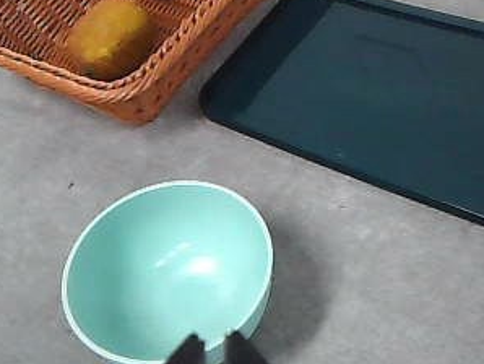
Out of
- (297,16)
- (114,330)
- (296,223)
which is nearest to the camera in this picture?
(114,330)

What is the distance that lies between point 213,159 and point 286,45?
4.78 inches

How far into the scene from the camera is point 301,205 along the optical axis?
47.9cm

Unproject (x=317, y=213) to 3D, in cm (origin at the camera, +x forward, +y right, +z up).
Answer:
(47.3, 4.8, -2.0)

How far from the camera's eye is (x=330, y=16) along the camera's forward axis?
23.02 inches

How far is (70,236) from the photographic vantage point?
0.498 m

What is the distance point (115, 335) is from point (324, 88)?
0.780 ft

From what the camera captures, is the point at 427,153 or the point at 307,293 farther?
the point at 427,153

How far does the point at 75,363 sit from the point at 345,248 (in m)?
0.177

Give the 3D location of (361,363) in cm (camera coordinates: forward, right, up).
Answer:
(40.4, 6.5, -9.9)

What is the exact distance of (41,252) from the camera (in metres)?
0.493

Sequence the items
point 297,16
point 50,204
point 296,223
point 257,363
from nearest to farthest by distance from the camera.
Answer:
point 257,363, point 296,223, point 50,204, point 297,16

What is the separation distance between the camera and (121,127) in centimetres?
55.5

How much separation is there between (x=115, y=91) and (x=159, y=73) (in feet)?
0.107

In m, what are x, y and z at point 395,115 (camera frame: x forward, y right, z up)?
(0.507, 0.105, 0.045)

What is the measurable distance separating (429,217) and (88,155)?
249 mm

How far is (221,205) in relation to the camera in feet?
1.390

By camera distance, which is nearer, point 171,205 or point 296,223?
point 171,205

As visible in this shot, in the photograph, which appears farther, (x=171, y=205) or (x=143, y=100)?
(x=143, y=100)

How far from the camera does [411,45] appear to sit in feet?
1.800

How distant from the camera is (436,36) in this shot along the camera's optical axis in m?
0.549

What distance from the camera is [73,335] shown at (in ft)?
1.470

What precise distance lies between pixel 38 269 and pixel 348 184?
213mm
